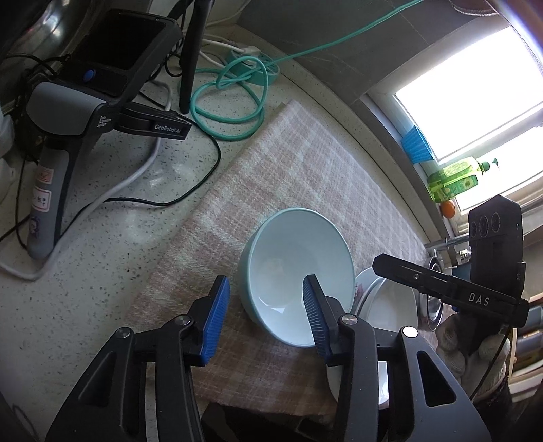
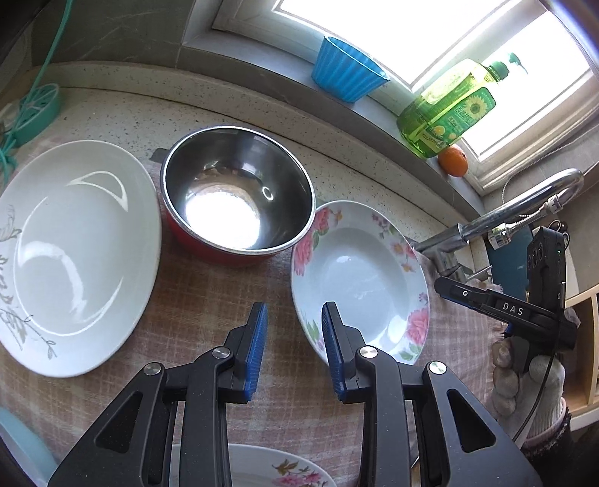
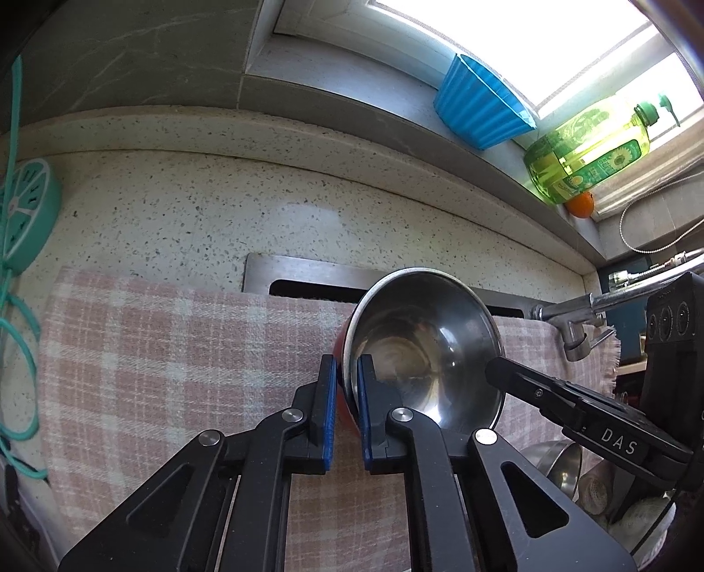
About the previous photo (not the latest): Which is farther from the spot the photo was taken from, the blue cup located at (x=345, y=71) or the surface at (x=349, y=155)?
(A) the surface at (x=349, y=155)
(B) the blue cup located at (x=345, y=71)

A

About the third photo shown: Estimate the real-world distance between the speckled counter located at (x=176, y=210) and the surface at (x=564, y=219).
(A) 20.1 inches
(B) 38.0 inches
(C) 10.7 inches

A

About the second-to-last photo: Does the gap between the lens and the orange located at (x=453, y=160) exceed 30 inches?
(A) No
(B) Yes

A

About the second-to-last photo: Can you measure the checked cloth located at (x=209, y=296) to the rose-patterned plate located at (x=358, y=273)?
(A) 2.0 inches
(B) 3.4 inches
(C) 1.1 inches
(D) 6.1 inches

D

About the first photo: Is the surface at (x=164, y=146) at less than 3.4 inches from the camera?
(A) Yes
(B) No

B

